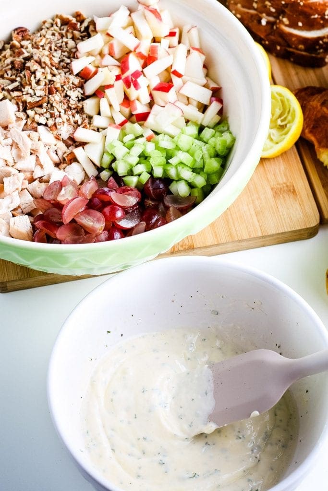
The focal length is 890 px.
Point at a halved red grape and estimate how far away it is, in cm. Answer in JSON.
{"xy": [79, 239], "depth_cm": 65.1}
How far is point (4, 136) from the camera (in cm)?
68.7
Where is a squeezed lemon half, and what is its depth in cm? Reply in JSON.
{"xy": [283, 122], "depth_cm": 73.6}
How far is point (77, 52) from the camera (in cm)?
71.4
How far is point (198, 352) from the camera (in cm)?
63.7
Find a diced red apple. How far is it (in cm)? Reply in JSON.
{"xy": [179, 60], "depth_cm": 70.6}
